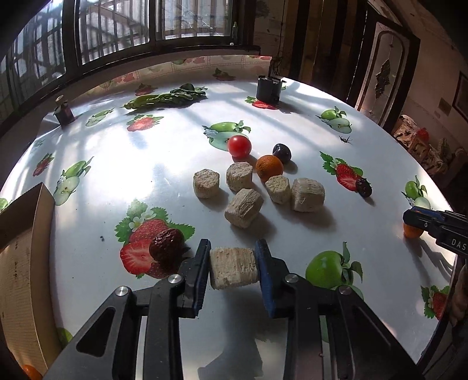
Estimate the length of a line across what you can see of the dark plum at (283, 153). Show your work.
Physical size ≈ 2.6 cm
Opposite edges: (274, 145), (290, 159)
Apparent size = √((290 − 274)² + (159 − 145)²) = 21 px
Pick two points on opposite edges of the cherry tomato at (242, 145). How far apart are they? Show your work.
Physical size ≈ 2.8 cm
Opposite edges: (228, 149), (251, 144)
Apparent size = √((251 − 228)² + (149 − 144)²) = 24 px
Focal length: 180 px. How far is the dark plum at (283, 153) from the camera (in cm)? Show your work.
Distance from the camera = focal length × physical size / apparent size = 180 × 2.6 / 21 = 22.3 cm
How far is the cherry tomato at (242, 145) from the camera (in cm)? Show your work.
Distance from the camera = focal length × physical size / apparent size = 180 × 2.8 / 24 = 21.0 cm
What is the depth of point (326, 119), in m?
0.329
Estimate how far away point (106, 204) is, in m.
0.161
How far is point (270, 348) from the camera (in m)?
0.090
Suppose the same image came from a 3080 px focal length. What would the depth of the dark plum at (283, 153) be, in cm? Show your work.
Distance from the camera = focal length × physical size / apparent size = 3080 × 2.6 / 21 = 381.3 cm
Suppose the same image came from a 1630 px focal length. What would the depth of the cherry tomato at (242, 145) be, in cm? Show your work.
Distance from the camera = focal length × physical size / apparent size = 1630 × 2.8 / 24 = 190.2 cm
